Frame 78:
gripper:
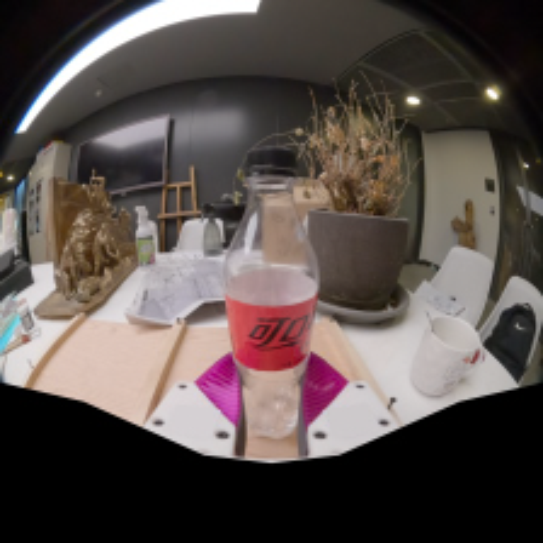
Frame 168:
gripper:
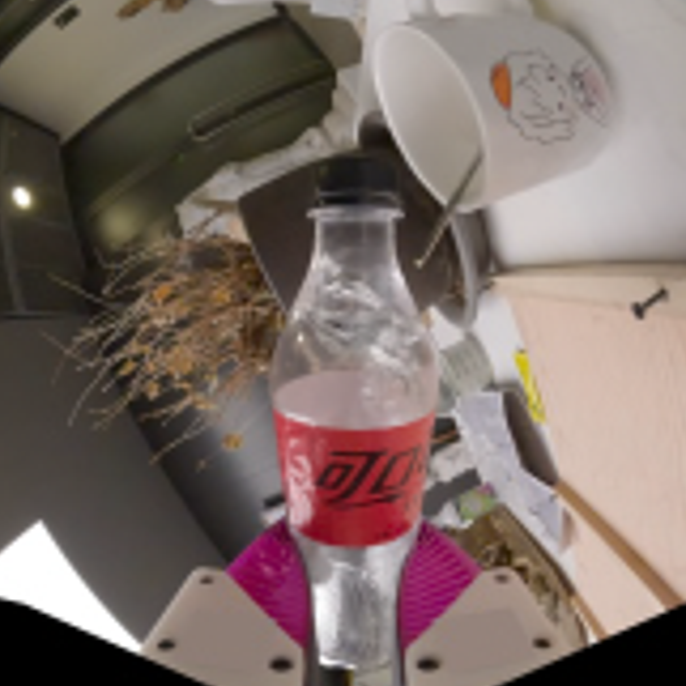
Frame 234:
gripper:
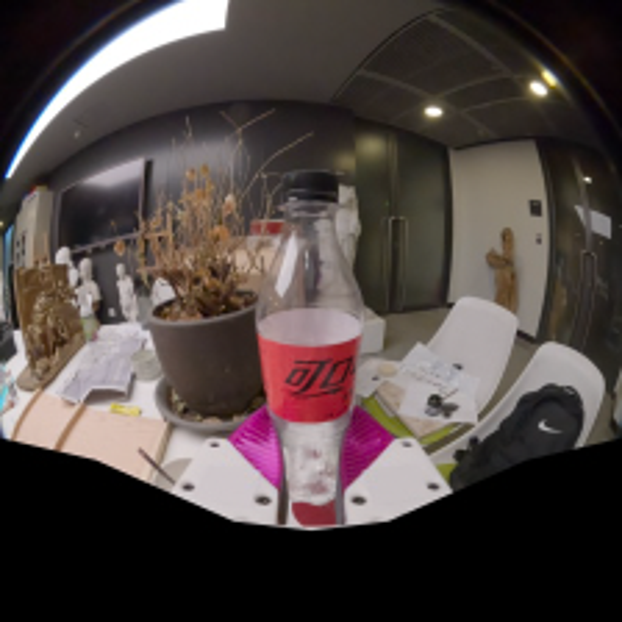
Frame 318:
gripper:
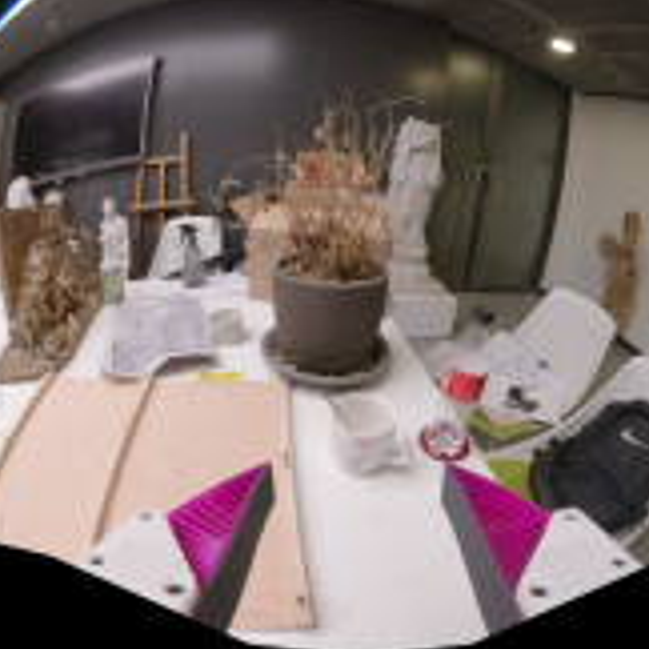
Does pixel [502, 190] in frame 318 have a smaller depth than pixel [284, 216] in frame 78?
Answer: no
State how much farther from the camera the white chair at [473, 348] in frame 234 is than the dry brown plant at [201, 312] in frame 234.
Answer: 0.512m
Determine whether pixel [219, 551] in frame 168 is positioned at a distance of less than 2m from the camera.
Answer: no
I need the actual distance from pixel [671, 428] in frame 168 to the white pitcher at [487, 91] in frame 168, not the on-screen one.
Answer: 0.211m
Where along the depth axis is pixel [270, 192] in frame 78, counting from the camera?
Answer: 0.088m
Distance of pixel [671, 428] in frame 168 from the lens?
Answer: 0.154m
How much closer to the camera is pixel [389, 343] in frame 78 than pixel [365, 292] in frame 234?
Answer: 2.810m
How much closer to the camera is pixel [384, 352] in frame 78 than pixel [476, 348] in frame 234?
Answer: 0.575m
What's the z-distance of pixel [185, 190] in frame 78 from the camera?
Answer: 2.138m
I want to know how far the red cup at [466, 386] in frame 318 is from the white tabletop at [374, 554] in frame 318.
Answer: 0.249m
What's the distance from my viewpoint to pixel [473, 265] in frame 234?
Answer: 2.991m
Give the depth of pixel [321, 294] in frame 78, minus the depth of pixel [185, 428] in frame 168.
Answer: -2.142m
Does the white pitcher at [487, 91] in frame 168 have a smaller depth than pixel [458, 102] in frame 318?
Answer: yes
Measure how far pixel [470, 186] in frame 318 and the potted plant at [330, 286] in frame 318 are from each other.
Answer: 3.032m
